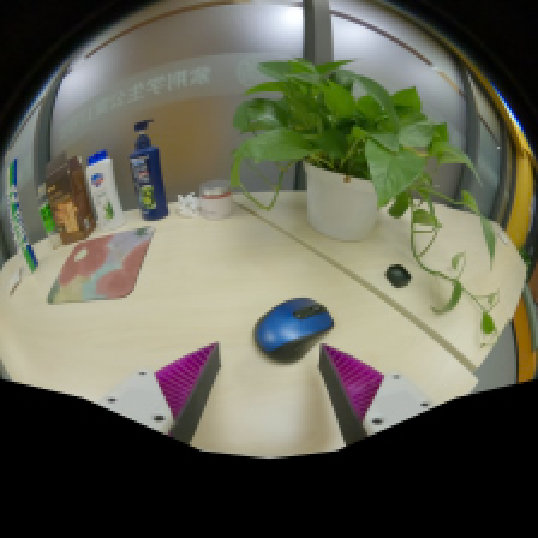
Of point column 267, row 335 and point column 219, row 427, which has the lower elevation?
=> point column 219, row 427
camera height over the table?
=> 211 mm
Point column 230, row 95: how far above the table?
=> 285 mm
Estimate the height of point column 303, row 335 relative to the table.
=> 32 mm
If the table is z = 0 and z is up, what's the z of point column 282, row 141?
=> 180 mm
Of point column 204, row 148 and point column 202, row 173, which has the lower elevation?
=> point column 202, row 173
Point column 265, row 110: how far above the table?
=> 224 mm
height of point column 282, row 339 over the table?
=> 31 mm
